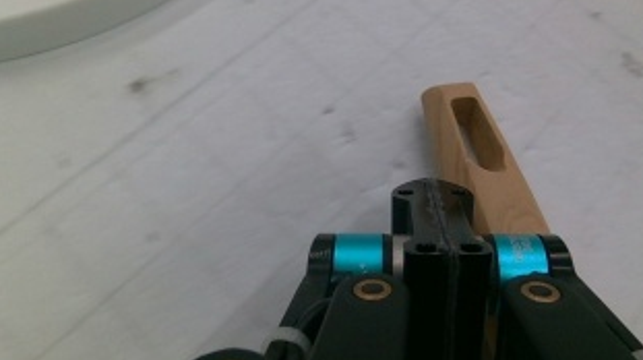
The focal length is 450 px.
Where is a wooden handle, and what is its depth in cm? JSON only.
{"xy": [517, 212], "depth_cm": 9.0}
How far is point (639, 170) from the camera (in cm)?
12.3
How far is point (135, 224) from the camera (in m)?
0.106
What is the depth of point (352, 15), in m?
0.135
